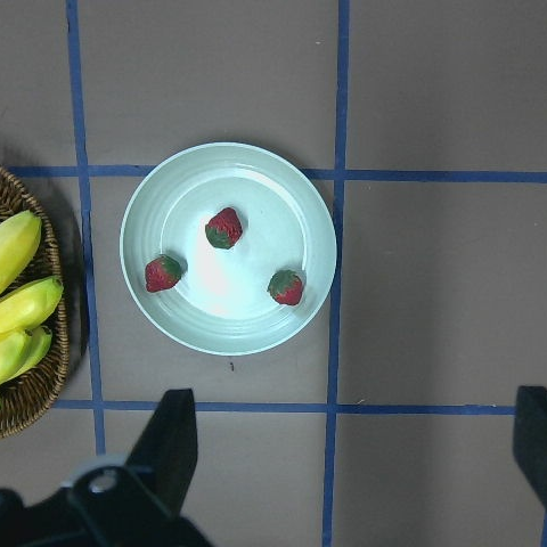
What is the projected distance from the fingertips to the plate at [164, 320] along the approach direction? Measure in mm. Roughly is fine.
328 mm.

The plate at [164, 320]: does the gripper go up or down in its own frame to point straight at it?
Down.

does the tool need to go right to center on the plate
No.

